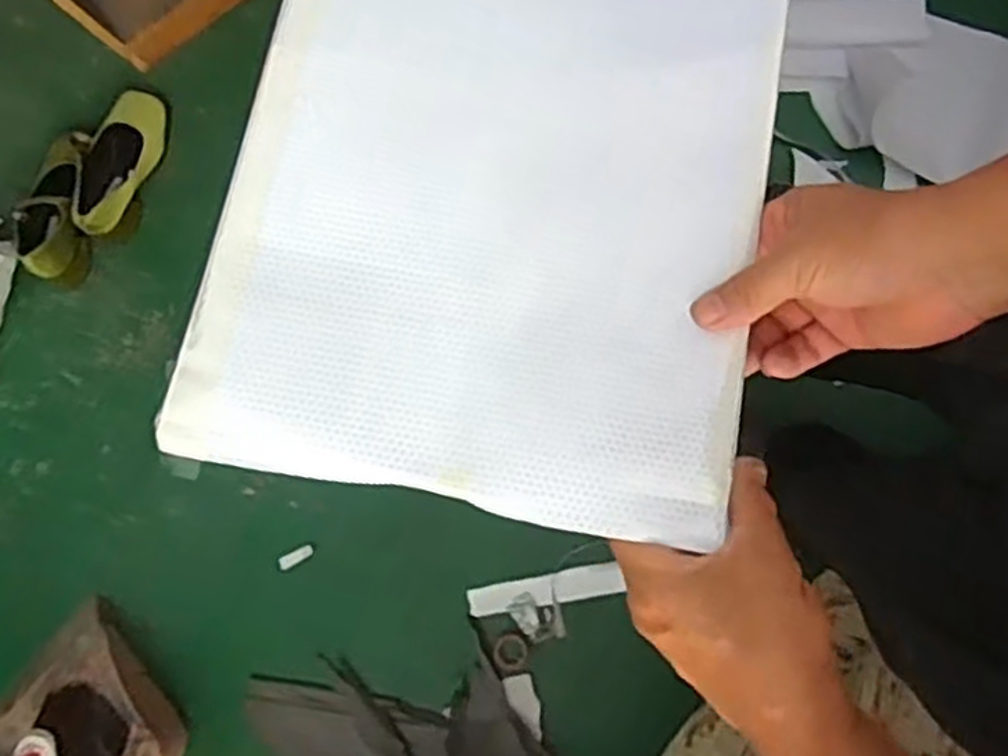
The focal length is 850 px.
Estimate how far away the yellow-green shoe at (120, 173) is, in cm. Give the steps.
Edges: (160, 96), (76, 229)
True size parallel to the image plane ≈ 24.7 cm
Size in the image = √((160 - 76)² + (229 - 96)²) = 157 px
Depth = focal length · true size / size in the image = 850 · 24.7 / 157 = 133.7 cm
